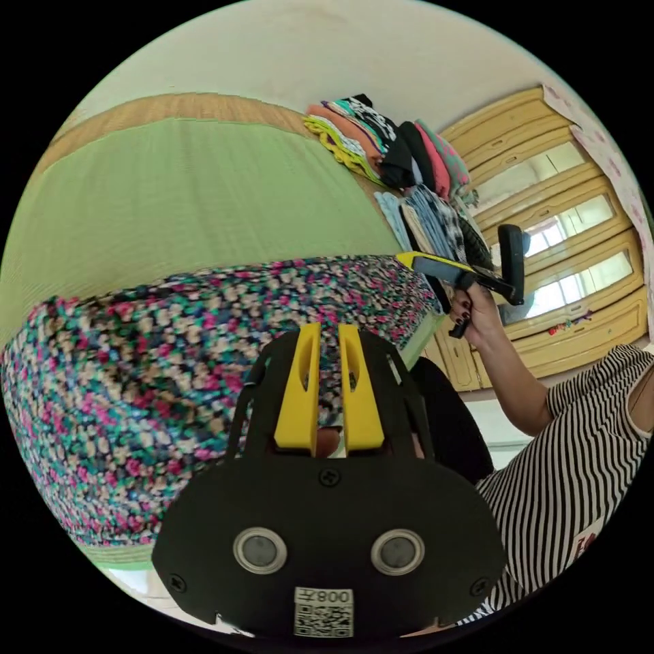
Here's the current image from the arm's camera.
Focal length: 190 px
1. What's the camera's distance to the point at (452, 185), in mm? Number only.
805
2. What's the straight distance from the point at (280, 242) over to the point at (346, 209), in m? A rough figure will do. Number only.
0.29
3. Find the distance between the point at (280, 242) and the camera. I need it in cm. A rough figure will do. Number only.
33
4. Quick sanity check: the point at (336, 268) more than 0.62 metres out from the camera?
nope
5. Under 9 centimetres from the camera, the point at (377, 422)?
yep
